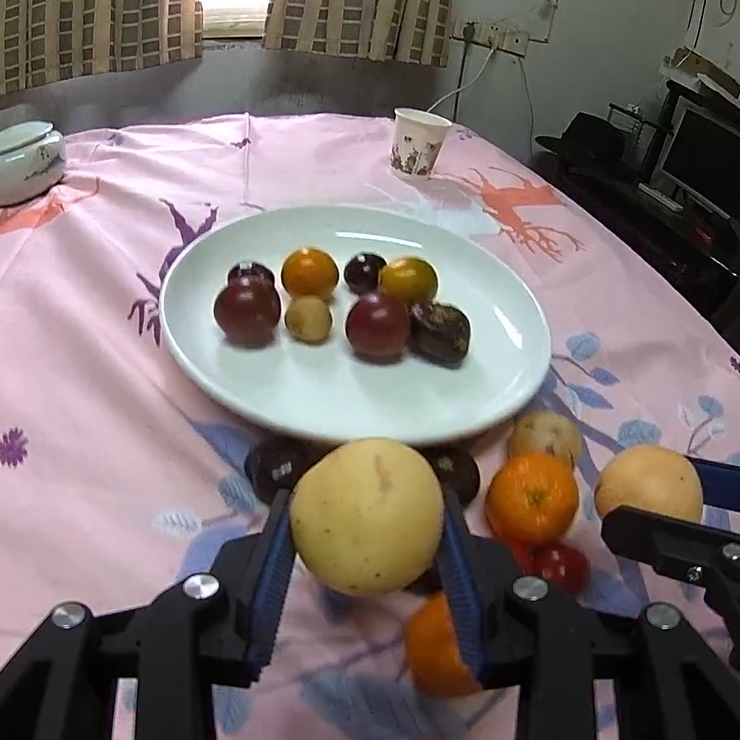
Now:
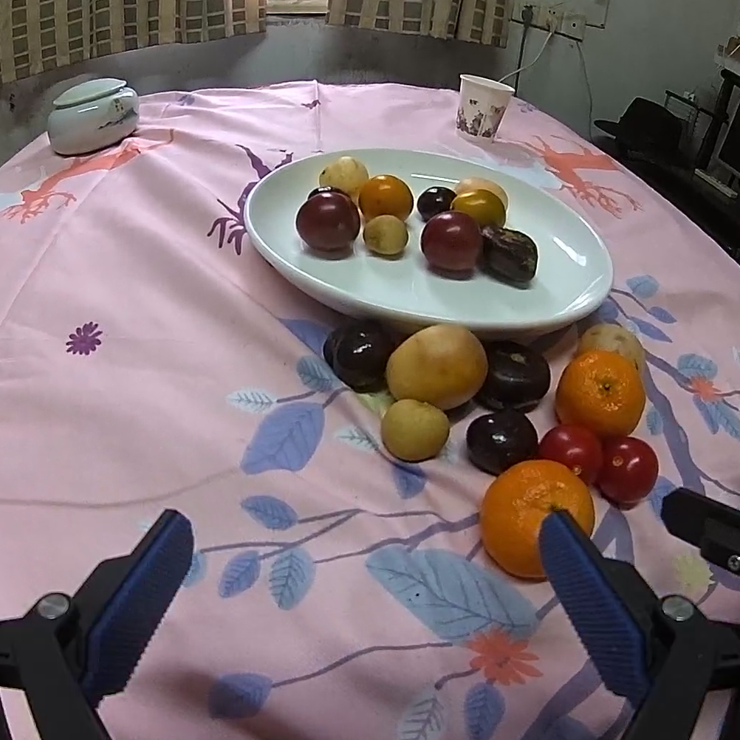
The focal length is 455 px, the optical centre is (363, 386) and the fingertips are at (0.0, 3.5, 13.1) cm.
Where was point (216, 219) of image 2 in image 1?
[135, 301]
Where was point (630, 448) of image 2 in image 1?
[561, 557]
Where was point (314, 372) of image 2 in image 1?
[235, 493]
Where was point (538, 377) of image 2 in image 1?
[465, 483]
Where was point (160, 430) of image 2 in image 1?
[91, 557]
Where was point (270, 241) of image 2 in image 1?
[186, 338]
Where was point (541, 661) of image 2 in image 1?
out of view
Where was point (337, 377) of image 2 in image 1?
[258, 499]
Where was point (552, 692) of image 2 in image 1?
out of view
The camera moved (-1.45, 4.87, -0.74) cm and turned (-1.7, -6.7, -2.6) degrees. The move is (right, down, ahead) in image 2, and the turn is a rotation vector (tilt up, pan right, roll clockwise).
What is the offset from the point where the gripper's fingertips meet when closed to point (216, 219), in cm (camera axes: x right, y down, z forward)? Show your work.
Same point in image 1: (135, 301)
Lens distortion: too large to triangulate
Depth ~ 31.0 cm
Right of the camera ~ -10.9 cm
Down from the camera ~ -12.4 cm
Offset = (right, down, depth) - fingertips = (-10.9, -12.4, 31.0) - (0.0, 3.5, 13.1) = (-10.9, -15.9, 17.9) cm
Would closing now pinch that exact spot? no
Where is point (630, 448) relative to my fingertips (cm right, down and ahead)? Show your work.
Same point in image 1: (561, 557)
Lens distortion: too large to triangulate
Depth ~ 18.0 cm
Right of the camera ~ 12.1 cm
Down from the camera ~ 2.8 cm
Offset = (right, down, depth) - fingertips = (12.1, 2.8, 18.0) - (0.0, 3.5, 13.1) = (12.1, -0.7, 4.9) cm
Would closing now pinch that exact spot? no
